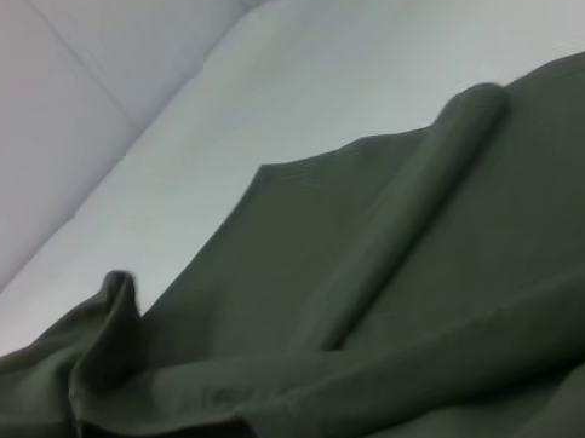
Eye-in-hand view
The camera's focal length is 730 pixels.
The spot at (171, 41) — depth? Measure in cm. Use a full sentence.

Relative to the camera, the spot at (171, 41) sits at a depth of 135.9 cm.

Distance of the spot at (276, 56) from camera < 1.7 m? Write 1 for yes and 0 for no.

1

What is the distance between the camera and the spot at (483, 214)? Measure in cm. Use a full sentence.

The camera sees the spot at (483, 214) at a depth of 43.7 cm.

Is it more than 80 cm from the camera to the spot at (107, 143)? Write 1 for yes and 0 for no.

1

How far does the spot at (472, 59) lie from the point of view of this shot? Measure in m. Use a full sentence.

The distance from the camera to the spot at (472, 59) is 0.613 m.

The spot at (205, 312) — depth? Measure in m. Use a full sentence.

The depth of the spot at (205, 312) is 0.562 m.

